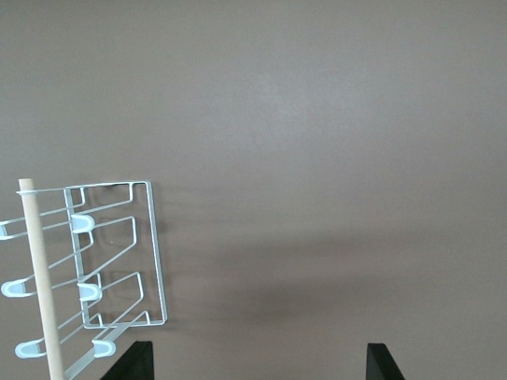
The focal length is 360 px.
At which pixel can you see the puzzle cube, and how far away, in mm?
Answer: Puzzle cube not found
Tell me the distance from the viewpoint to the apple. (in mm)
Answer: Apple not found
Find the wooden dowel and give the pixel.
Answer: x=37, y=274
